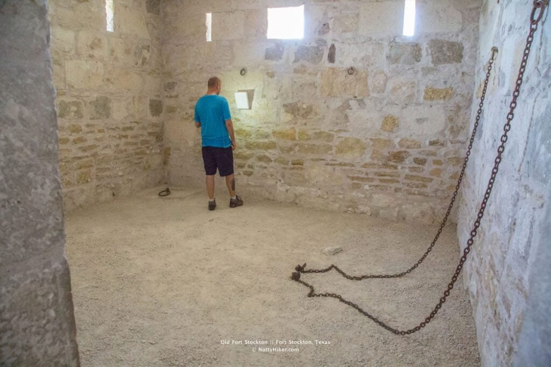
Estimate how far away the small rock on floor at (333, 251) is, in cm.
335.5
